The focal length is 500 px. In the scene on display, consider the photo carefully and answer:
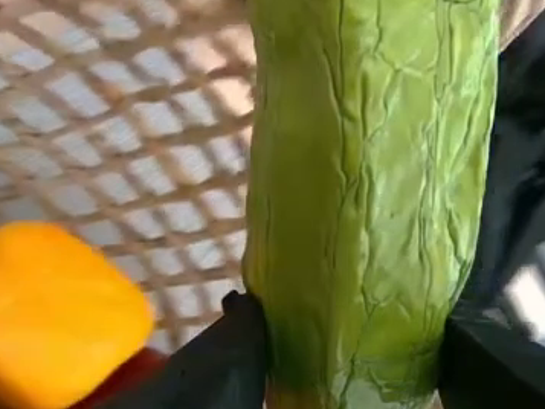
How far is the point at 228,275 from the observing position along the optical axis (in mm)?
240

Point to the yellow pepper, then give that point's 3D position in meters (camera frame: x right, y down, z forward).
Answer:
[37,315], at (-0.090, 0.043, 0.195)

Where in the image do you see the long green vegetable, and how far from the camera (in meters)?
(367, 180), 0.076 meters

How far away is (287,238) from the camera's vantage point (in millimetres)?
86

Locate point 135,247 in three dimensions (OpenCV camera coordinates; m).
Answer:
(-0.067, 0.022, 0.249)

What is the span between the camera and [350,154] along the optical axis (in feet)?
0.247

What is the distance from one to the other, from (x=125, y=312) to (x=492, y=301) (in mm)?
163

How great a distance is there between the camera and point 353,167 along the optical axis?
76 millimetres

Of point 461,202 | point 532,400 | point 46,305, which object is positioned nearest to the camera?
point 532,400

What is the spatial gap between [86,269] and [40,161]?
0.053 metres

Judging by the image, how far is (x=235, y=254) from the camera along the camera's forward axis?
0.233 m

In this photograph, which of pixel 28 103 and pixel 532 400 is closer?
pixel 532 400

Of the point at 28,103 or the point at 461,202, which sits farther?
the point at 28,103

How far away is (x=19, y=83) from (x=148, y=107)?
0.048 metres

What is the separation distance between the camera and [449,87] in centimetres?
7.7

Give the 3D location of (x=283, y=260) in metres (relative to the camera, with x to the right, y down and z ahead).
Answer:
(0.002, 0.010, 0.088)

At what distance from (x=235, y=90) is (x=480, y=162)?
11.4 centimetres

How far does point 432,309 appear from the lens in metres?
0.084

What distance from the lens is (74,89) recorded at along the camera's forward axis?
19.9 centimetres
